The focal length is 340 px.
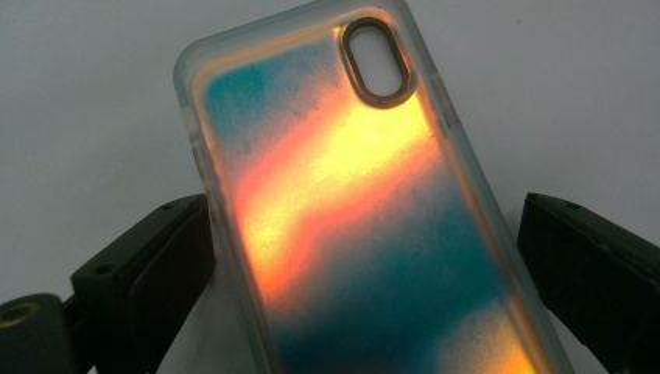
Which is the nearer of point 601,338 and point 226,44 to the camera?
point 601,338

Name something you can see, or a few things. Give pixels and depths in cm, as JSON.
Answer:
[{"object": "phone case", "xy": [351, 204], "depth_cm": 9.7}]

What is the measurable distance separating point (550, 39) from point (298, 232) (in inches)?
4.12

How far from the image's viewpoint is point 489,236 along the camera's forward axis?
0.092 meters

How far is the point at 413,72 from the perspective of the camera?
0.355 feet

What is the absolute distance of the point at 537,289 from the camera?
81mm

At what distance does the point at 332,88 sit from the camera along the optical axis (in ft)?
0.349

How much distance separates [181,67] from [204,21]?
19 mm

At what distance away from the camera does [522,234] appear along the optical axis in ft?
0.270

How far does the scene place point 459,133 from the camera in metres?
0.104

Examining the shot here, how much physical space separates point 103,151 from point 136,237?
2.03 inches

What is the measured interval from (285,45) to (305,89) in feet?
0.057

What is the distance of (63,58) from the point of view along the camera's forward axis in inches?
4.30

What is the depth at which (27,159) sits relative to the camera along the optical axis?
0.102 meters

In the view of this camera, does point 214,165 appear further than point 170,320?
Yes

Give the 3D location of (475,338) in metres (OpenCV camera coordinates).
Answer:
(0.039, 0.041, 0.089)

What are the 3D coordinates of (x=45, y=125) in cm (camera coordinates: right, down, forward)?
(-8.8, -1.9, 10.4)
